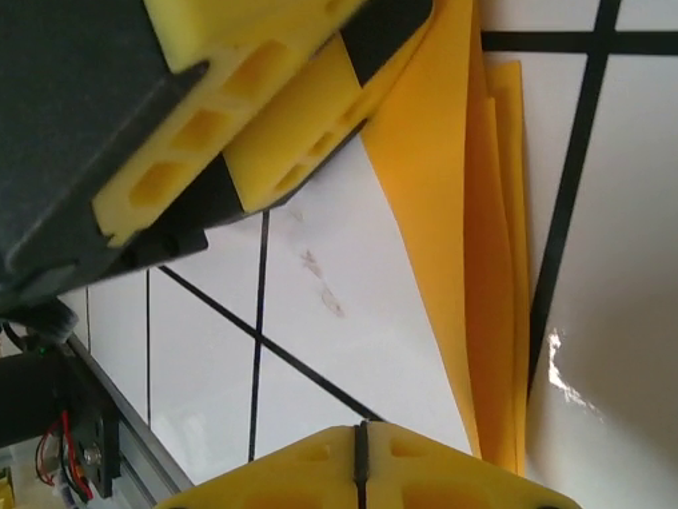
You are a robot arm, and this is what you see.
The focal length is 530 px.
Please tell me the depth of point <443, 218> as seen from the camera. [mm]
Approximately 116 millimetres.
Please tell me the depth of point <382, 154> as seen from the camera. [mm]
Approximately 130 millimetres.
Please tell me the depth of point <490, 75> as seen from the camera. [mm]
Approximately 108 millimetres.
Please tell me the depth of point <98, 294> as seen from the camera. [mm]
Approximately 330 millimetres.
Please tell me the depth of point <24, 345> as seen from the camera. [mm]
Approximately 436 millimetres.
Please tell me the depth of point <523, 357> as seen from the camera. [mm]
Approximately 109 millimetres.
